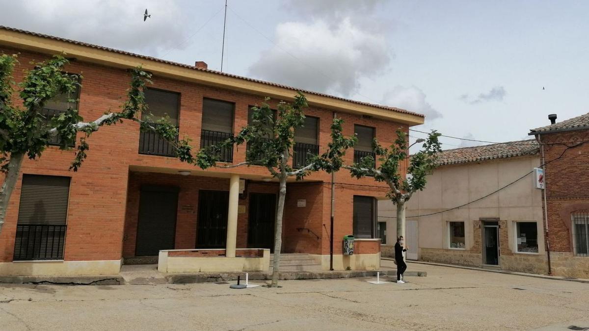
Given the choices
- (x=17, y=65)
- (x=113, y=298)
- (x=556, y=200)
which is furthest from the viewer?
(x=556, y=200)

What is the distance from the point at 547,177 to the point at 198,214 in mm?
14683

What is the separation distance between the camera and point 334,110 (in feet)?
56.6

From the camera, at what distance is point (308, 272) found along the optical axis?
1470cm

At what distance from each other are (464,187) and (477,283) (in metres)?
7.99

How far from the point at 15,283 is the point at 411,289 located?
1056 cm

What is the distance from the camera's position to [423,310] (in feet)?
31.4

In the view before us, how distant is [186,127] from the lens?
14117 mm

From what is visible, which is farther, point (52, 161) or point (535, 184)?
point (535, 184)

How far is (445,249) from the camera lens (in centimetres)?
2295

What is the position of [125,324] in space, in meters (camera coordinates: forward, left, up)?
(7.29, 2.77, -2.61)

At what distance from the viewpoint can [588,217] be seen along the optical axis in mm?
17859

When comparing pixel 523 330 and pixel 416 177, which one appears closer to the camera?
pixel 523 330

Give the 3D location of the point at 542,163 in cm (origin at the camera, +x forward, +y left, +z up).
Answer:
(1930, -1075, 11)

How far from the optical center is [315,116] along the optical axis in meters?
16.9

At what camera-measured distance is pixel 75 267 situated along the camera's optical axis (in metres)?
12.0

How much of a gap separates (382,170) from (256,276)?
17.9 feet

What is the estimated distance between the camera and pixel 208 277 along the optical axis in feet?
42.6

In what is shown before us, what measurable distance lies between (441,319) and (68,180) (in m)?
10.2

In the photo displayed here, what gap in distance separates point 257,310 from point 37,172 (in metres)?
7.22

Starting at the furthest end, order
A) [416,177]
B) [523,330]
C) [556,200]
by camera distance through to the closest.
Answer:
[556,200] > [416,177] > [523,330]

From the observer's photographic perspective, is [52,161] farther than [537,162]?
No

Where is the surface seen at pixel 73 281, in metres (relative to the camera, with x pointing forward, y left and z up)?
(11.37, 5.65, -2.96)
